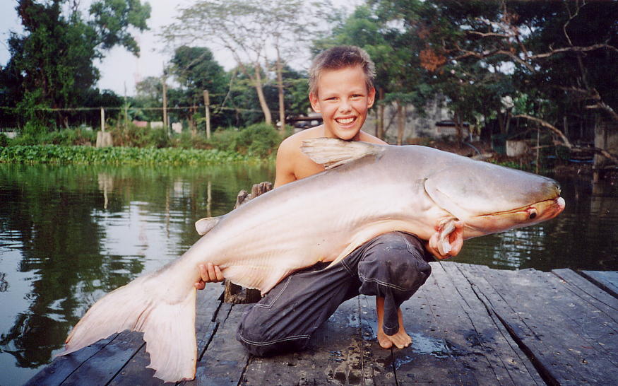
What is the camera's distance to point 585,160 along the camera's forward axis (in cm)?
1555

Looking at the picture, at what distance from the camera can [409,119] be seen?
2331 cm

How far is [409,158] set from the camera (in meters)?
1.89

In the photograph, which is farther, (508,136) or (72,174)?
(508,136)

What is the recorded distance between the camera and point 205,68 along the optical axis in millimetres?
27094

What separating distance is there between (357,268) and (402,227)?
33 cm

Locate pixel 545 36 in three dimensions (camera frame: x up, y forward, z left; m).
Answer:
(4.50, 14.33, -6.81)

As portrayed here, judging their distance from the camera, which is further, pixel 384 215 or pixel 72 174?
pixel 72 174

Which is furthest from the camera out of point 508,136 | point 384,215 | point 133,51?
point 133,51

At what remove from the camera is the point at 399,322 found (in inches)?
83.4

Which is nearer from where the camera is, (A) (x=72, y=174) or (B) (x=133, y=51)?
(A) (x=72, y=174)

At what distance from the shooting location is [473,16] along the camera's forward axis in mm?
15523

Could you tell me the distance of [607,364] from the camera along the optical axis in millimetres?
1955

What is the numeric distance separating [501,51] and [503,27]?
120 cm

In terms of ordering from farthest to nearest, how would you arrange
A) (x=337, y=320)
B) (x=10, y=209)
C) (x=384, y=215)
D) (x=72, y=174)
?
(x=72, y=174) > (x=10, y=209) > (x=337, y=320) > (x=384, y=215)

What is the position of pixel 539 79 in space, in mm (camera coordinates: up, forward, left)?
(3388, 14883, -6881)

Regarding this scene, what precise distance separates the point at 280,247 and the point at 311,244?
0.40 feet

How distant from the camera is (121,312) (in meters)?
1.84

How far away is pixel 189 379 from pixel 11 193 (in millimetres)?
8603

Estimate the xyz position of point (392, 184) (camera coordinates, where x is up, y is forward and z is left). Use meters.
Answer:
(0.03, 1.86, -0.31)

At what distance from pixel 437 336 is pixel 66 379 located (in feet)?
4.96

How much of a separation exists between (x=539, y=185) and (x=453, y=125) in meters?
22.9

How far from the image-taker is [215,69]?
27625mm
